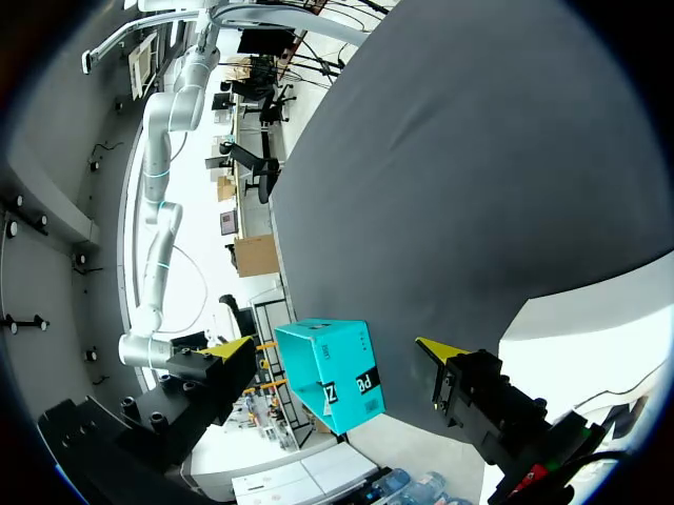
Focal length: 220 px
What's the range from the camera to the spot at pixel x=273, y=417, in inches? 95.7 in.
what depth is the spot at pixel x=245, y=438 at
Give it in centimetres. 245.7 cm.
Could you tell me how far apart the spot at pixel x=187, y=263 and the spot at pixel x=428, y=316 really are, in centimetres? 331.0 cm.
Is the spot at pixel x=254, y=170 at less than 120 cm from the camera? No.
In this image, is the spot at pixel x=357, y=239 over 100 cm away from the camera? No.
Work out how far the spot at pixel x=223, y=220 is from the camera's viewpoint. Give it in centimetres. 297.9 cm.
